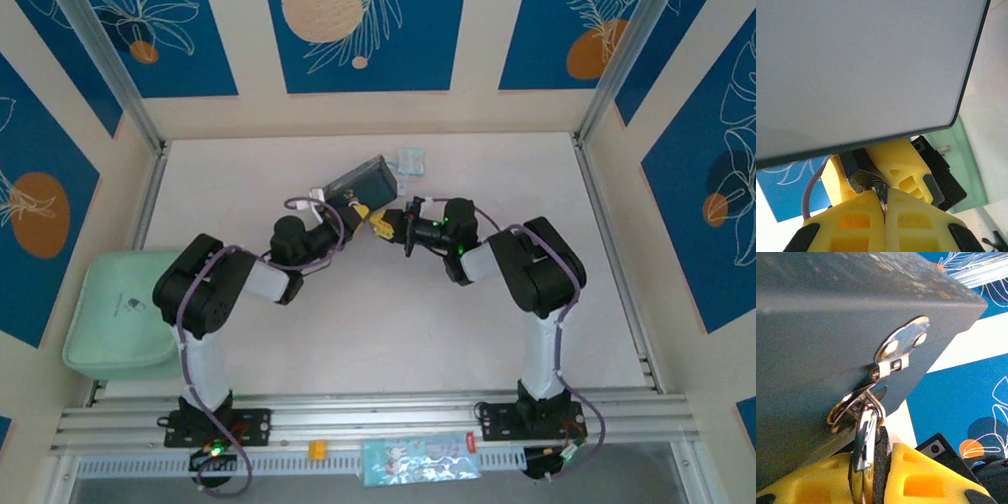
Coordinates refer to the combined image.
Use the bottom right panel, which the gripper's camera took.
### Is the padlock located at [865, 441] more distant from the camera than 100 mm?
No

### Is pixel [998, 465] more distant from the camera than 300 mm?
No

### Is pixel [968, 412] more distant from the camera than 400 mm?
Yes

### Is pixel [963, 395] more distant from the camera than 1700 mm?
No

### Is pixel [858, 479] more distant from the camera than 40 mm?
Yes

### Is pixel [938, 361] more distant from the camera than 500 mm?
Yes

